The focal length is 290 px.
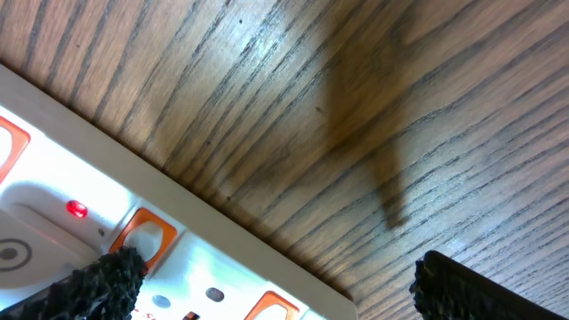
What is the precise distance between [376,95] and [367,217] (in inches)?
1.78

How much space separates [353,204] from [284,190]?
2.5 centimetres

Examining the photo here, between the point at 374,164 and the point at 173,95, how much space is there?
0.071 meters

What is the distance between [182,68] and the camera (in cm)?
9.1

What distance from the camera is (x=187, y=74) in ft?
0.302

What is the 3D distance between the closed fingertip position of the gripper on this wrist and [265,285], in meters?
0.014

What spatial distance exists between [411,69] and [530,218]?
0.227 feet

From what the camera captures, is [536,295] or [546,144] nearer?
[546,144]

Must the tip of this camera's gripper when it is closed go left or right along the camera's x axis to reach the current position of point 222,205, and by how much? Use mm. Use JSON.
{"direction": "left", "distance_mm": 23}

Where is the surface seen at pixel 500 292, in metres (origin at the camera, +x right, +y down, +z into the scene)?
(0.051, 0.031, 0.066)

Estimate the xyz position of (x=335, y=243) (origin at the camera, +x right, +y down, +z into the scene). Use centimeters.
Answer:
(2.1, 3.3, 11.3)

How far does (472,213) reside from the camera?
0.331 feet

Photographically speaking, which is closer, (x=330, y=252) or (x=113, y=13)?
(x=113, y=13)

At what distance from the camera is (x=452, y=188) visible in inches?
3.85

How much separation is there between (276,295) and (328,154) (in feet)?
0.178

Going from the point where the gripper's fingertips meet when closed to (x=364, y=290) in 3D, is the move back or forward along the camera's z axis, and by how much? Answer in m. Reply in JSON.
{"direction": "forward", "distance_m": 0.027}

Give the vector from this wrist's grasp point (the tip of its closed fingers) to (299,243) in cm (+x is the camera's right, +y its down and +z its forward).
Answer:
(0.7, -0.1, 2.0)

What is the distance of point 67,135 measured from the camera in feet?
0.300

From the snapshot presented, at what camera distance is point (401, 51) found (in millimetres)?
82

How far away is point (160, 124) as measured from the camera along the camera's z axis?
10.1 centimetres

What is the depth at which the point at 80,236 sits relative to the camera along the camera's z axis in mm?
93

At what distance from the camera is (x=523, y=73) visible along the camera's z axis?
0.080 metres

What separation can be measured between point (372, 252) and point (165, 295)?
0.079 metres

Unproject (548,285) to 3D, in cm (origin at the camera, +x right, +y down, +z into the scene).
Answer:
(10.2, 4.9, 11.0)
